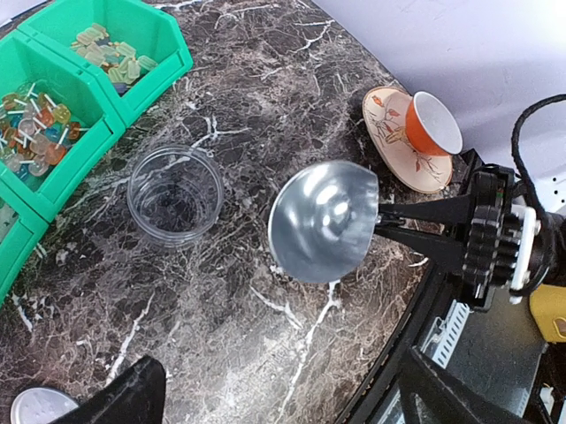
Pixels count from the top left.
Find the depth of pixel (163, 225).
28.7 centimeters
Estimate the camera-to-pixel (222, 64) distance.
37.8 centimeters
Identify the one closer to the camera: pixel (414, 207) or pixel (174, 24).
Pixel (414, 207)
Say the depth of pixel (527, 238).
9.8 centimeters
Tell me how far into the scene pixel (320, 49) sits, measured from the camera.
46.9 centimeters
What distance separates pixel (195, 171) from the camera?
31.7 centimeters
